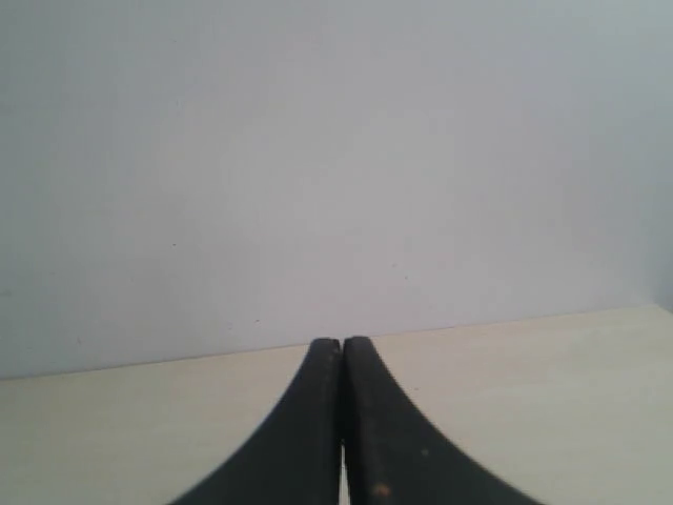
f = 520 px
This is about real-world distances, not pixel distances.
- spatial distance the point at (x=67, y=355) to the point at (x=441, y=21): 62.4 cm
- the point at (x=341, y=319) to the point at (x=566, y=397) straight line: 28.1 cm
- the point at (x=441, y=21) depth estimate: 62.9 cm
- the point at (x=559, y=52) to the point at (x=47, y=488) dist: 71.2 cm
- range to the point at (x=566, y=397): 51.3 cm
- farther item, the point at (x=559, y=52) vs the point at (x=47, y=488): The point at (x=559, y=52)
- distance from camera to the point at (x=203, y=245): 65.8 cm
